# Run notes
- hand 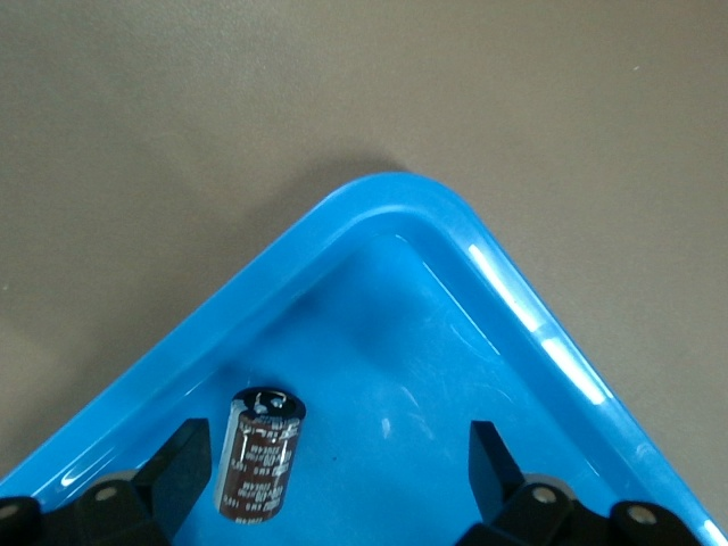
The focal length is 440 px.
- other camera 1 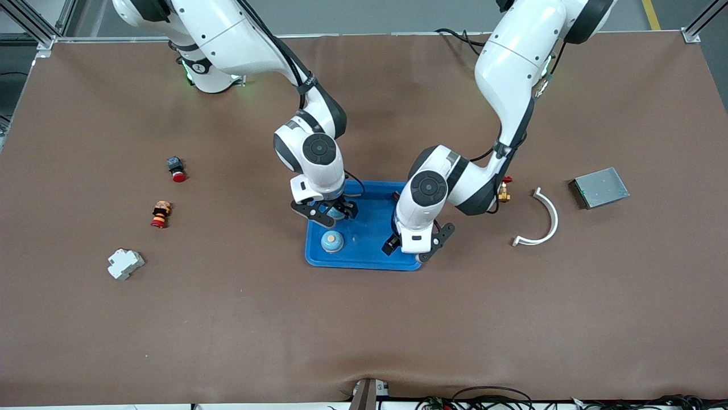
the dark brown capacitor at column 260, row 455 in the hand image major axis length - 53 millimetres
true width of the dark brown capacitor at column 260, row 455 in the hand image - 28 millimetres
